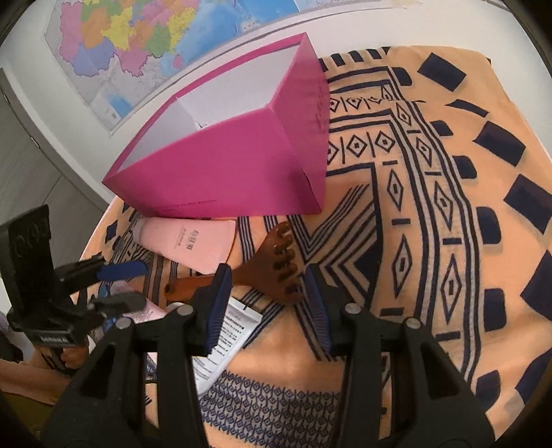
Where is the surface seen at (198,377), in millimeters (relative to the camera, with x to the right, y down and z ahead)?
(-50, 117, 115)

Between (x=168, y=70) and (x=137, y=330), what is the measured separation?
0.507 metres

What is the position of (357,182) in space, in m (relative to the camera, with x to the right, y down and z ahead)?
(0.080, -0.031, 0.177)

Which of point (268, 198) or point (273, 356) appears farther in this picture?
point (268, 198)

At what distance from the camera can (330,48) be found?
25.2 centimetres

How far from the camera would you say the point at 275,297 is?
0.462ft

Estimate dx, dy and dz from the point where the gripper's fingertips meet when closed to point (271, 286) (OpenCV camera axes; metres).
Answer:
(0.002, 0.014, 0.018)

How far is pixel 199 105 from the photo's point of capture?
0.369 metres

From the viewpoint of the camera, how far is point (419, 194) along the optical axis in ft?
0.459

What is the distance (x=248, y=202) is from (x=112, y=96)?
646 millimetres

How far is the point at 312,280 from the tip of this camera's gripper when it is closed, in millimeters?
35

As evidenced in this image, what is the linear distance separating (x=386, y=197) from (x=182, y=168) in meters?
0.171

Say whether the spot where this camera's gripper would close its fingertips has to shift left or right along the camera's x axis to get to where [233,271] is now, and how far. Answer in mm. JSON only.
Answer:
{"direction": "left", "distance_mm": 30}

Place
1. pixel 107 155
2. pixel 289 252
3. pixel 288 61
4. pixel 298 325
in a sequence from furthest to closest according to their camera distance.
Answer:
1. pixel 107 155
2. pixel 288 61
3. pixel 289 252
4. pixel 298 325

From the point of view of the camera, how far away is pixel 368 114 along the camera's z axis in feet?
0.747

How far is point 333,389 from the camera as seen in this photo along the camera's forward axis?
9.2 cm

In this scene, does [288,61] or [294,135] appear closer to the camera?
[294,135]

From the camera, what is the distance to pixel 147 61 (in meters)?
0.337

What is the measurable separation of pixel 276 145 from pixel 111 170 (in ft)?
0.918

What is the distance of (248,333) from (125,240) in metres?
0.306

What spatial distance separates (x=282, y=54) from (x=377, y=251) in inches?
11.66

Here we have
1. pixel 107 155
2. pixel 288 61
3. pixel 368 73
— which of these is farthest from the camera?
pixel 107 155

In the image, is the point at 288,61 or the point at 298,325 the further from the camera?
the point at 288,61

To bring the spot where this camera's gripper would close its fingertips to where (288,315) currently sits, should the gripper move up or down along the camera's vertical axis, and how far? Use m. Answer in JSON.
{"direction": "down", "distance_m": 0.033}

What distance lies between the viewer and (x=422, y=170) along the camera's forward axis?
0.150 m

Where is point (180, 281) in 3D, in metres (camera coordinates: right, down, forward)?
(-0.083, 0.062, 0.185)

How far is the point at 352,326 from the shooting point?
68 millimetres
